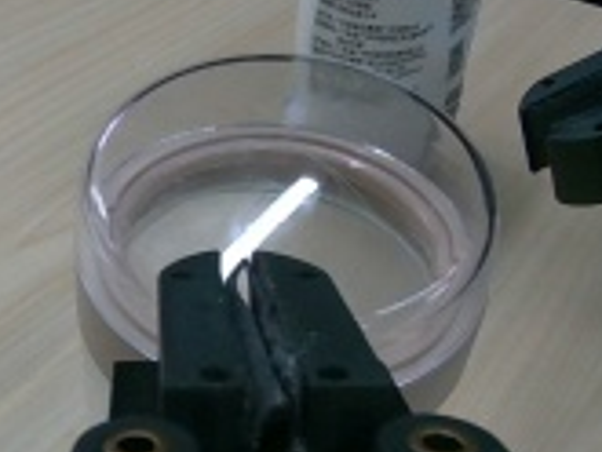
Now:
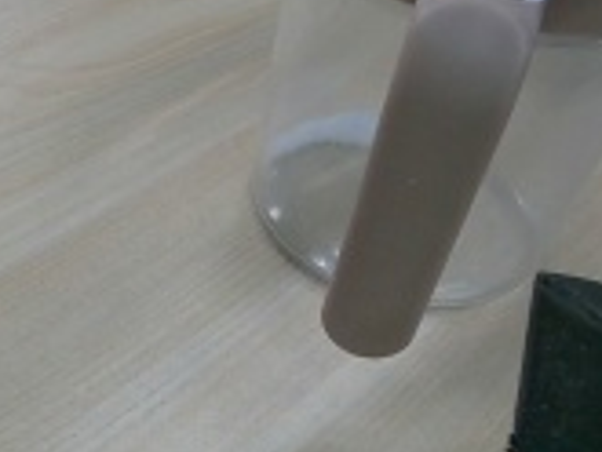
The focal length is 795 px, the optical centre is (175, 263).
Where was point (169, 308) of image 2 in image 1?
out of view
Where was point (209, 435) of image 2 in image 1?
out of view
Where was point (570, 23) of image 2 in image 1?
hidden
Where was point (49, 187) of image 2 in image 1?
out of view
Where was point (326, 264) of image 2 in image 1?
out of view
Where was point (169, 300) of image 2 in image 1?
out of view
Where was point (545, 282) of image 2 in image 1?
on the gripper
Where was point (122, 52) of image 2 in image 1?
out of view
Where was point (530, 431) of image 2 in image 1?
on the gripper
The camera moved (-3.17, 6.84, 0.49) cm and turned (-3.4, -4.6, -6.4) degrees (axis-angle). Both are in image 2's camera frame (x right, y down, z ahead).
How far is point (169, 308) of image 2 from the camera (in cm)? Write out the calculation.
In image 1: out of view, so can't triangulate
Depth by eye ≈ 18.8 cm
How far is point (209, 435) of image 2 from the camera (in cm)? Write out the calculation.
In image 1: out of view, so can't triangulate
Depth by eye ≈ 16.5 cm
